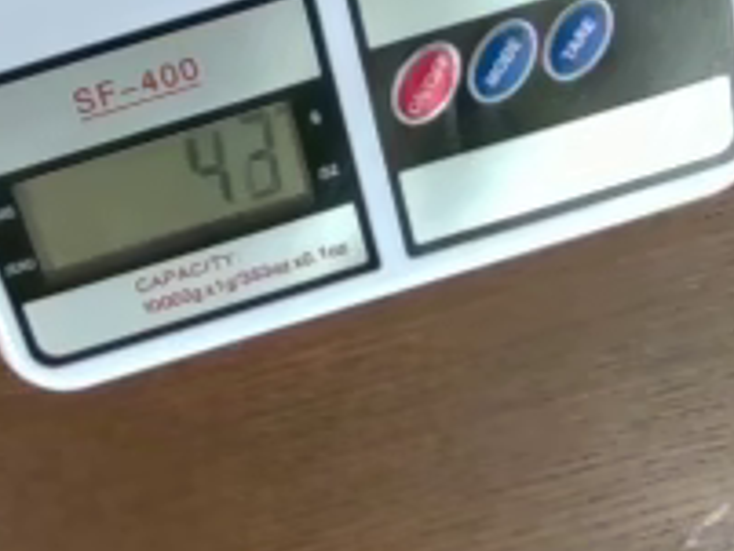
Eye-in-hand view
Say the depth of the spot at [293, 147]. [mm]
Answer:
Looks like 217 mm.
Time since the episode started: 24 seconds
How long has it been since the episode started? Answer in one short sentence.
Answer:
It has been 24 seconds since the episode started.
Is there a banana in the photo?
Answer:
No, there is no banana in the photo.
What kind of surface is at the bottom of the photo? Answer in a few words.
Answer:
A brown wood-grain surface
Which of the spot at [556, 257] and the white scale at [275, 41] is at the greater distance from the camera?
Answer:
My answer is the spot at [556, 257].
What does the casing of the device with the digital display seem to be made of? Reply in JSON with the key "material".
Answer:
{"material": "plastic"}
